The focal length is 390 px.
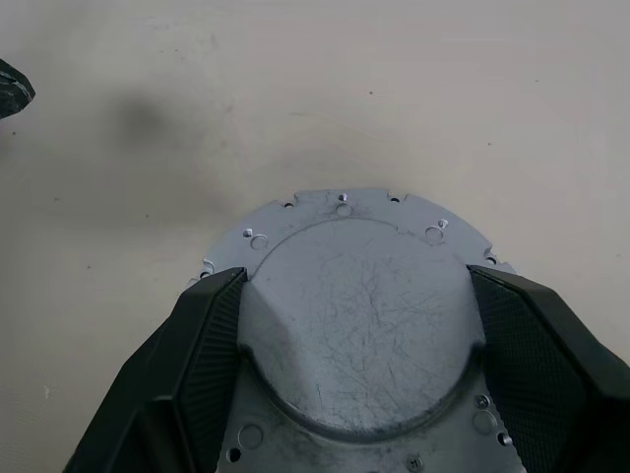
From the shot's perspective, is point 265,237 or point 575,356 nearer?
point 575,356

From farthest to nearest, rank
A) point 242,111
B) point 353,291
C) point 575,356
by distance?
point 242,111, point 353,291, point 575,356

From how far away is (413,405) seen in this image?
3.10 inches

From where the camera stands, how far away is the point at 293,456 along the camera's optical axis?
0.247ft

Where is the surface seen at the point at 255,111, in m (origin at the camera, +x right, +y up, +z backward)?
(-0.026, 0.060, -0.186)

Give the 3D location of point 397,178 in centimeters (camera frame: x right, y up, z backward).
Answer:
(3.7, 2.4, -16.5)

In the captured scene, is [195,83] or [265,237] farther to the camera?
[195,83]

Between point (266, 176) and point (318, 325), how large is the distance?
0.092 meters

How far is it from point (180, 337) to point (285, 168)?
0.113 m

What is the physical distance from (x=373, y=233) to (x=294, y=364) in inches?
1.56

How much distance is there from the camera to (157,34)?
21.8 cm

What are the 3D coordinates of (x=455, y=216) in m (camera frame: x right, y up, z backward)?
(0.042, 0.006, -0.113)

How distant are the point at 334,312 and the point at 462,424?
3.5 centimetres

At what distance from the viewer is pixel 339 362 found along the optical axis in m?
0.084

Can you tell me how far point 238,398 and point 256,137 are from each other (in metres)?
0.125

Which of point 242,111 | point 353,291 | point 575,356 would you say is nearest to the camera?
point 575,356

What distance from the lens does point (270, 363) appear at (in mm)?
84

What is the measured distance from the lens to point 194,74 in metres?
0.201

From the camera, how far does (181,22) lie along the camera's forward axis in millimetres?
225

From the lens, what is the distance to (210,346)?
0.231 ft

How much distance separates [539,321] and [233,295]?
0.201 ft

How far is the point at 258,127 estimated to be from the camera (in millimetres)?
181

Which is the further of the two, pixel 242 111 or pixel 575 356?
pixel 242 111
